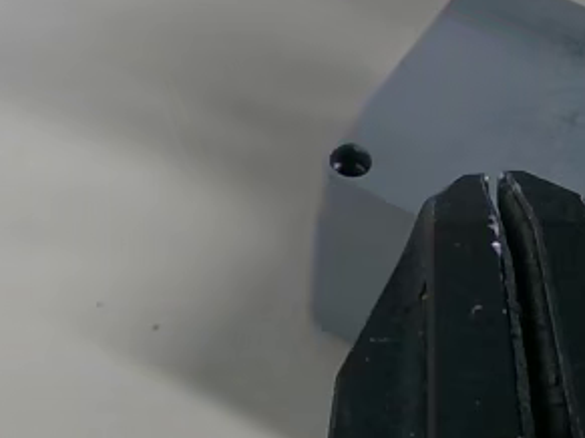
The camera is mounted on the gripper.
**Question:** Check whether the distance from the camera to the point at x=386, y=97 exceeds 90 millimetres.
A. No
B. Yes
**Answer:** B

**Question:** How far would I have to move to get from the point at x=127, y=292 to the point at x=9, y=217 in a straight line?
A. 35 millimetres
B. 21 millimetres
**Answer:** A

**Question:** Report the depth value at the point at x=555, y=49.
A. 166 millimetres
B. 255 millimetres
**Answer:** A

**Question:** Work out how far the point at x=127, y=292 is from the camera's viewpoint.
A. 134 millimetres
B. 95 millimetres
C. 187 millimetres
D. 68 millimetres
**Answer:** C

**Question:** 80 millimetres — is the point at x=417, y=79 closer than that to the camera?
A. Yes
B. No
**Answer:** B

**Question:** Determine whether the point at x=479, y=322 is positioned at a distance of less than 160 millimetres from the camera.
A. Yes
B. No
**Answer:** A

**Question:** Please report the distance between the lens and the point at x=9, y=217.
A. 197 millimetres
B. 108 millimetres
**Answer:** A

